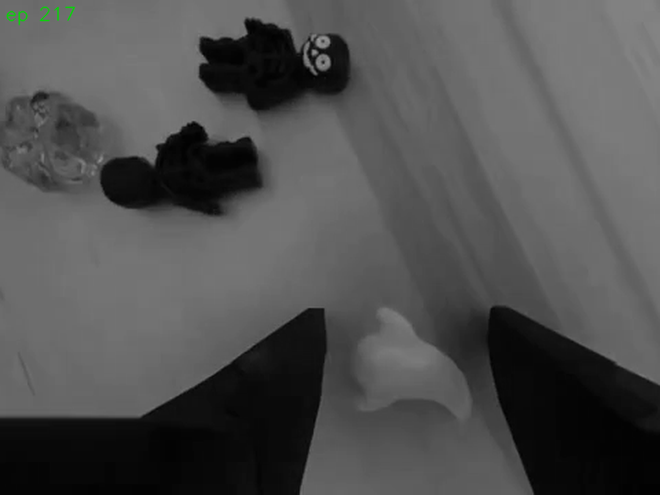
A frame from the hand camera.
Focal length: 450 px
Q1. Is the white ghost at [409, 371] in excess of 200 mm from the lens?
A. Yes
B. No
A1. B

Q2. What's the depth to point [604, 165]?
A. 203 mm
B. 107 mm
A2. B

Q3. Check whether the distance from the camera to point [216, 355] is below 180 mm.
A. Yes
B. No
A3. A

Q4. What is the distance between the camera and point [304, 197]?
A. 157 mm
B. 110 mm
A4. B

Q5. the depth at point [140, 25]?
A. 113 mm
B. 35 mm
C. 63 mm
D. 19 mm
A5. A

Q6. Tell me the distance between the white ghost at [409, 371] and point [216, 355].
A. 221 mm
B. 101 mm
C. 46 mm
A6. C

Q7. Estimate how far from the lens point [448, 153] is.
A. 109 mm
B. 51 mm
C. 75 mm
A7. A

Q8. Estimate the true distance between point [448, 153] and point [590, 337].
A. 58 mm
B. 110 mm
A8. A

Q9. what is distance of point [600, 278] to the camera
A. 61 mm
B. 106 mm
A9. B

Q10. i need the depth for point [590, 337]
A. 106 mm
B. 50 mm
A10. A

